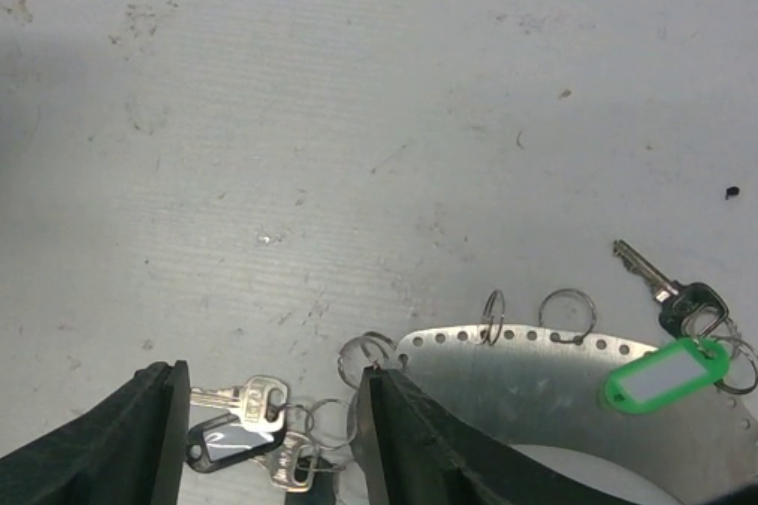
Length of the green tag? Reply in plain English. 2.0 inches end to end.
For a 2 inches opening, is the green tag narrow enough? Yes.
Checking: how far is the green tag from my camera right now? Reply in plain English. Roughly 10.1 inches from the viewpoint.
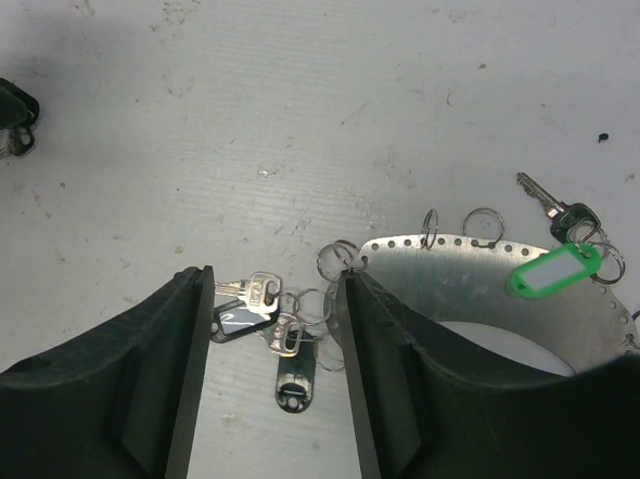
Checking: how far is the green tag from my camera right now? Reply in plain English. Roughly 10.1 inches from the viewpoint.
